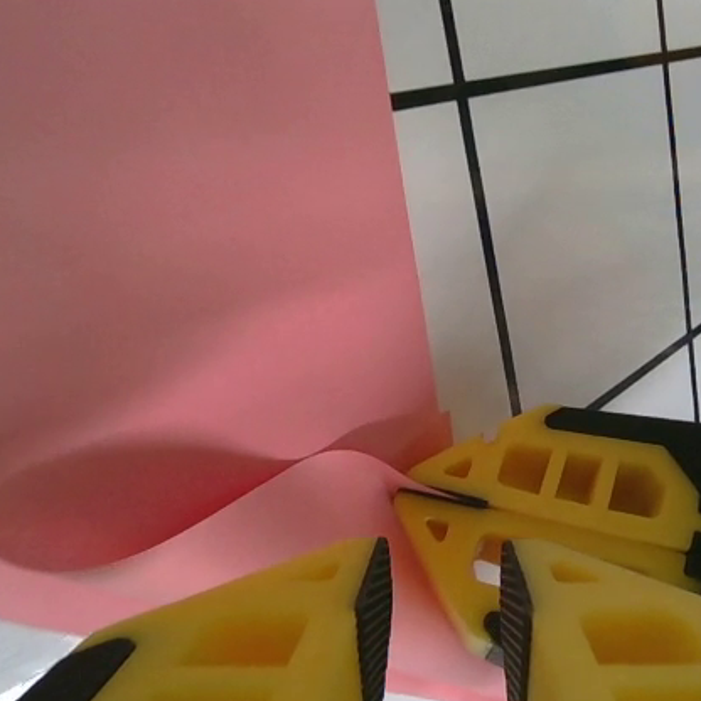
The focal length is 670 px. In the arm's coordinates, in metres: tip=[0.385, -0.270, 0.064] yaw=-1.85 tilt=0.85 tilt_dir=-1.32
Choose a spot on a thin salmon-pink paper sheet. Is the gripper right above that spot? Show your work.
Thin salmon-pink paper sheet: at (167, 393)
Spot straight below the gripper: (259, 486)
Gap right in the image ~ -0.017 m
Gap up in the image ~ 0.020 m
Image right, in the arm's axes = (cos(yaw), sin(yaw)) = (cos(-1.85), sin(-1.85)) = (-0.276, -0.961)
Image up, in the arm's axes = (-sin(yaw), cos(yaw)) = (0.961, -0.276)
Move = gap right * image right + gap up * image up = -0.017 * (-0.276, -0.961) + 0.020 * (0.961, -0.276) = (0.024, 0.011) m
New position = tip + move = (0.385, -0.270) + (0.024, 0.011) = (0.409, -0.259) m
Length of the move = sqrt(0.024**2 + 0.011**2) = 0.026 m
Lined up (within 0.02 m)? 0.026 >= 0.02, so no
